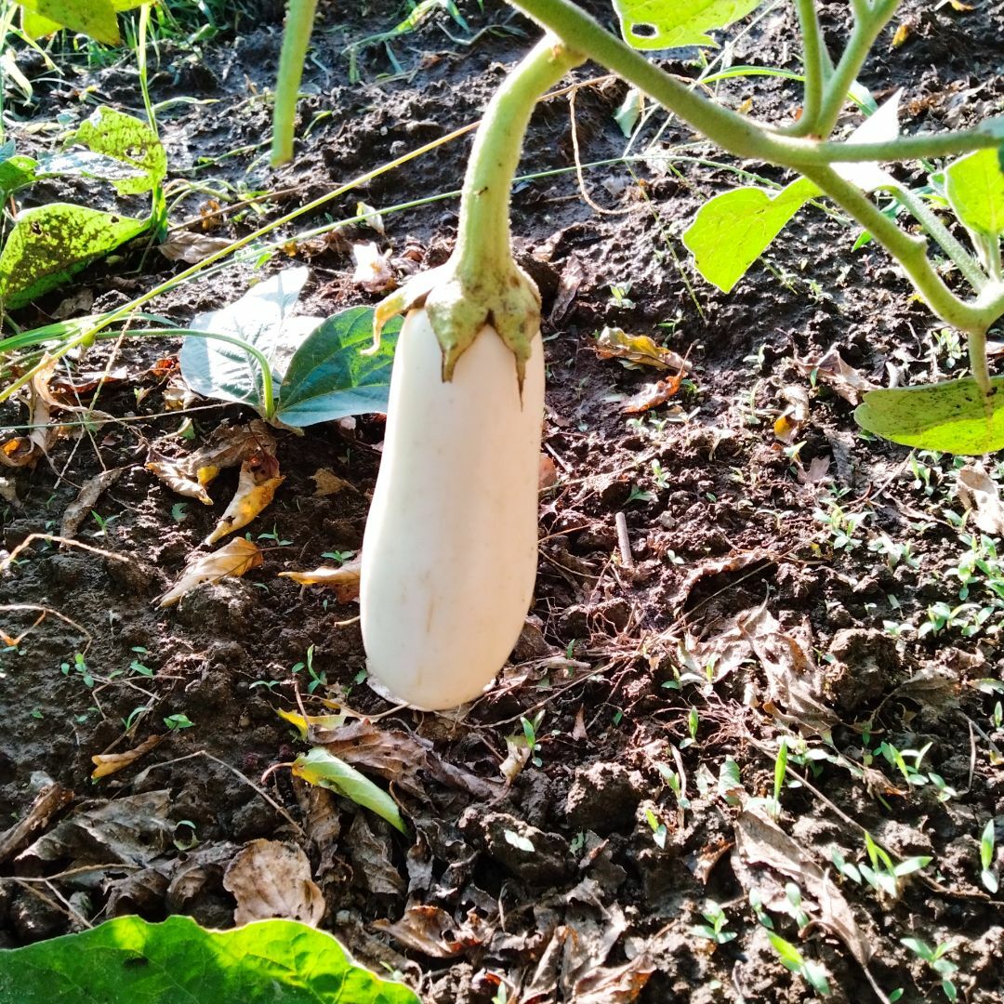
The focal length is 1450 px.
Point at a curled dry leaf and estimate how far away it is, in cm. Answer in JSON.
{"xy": [801, 871], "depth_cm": 56.0}
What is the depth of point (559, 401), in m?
0.78
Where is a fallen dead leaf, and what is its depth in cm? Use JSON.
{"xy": [400, 758], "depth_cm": 61.1}
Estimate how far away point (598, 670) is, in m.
0.64
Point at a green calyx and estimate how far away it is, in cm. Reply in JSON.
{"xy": [485, 228], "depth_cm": 47.0}
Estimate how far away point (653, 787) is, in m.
0.59
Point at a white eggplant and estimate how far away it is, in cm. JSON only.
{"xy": [453, 517], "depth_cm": 49.2}
